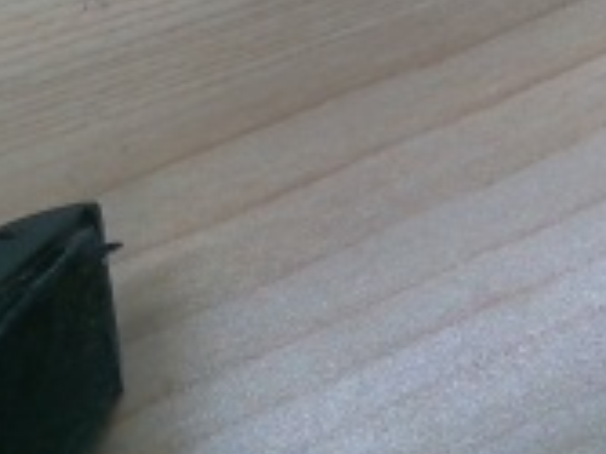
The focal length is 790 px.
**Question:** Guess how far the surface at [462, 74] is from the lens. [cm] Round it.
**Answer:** 11 cm.

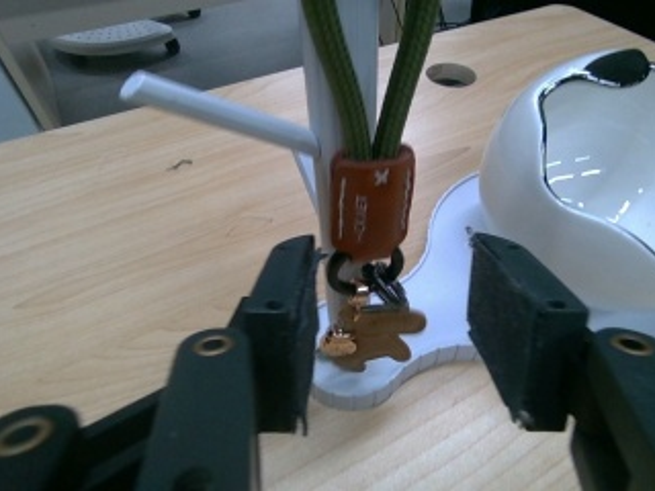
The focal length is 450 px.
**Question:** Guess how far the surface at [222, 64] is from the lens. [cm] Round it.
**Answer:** 190 cm.

